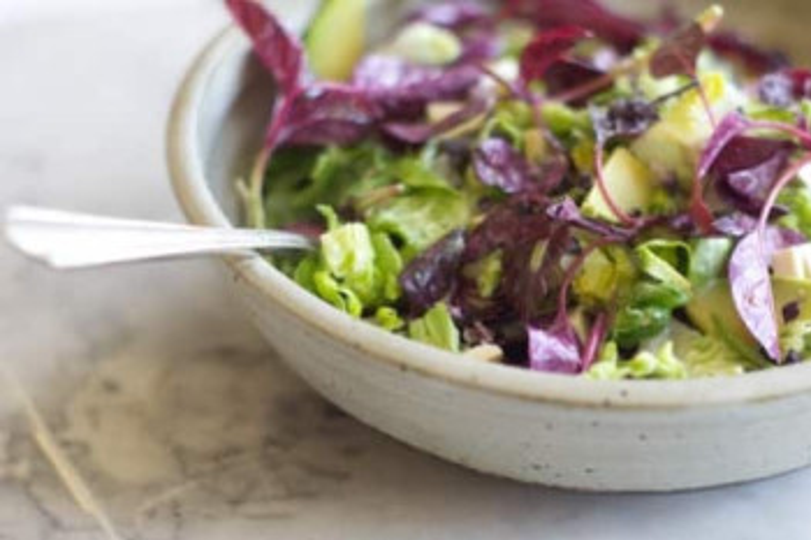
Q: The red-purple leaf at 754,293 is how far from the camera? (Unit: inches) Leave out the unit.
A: 23
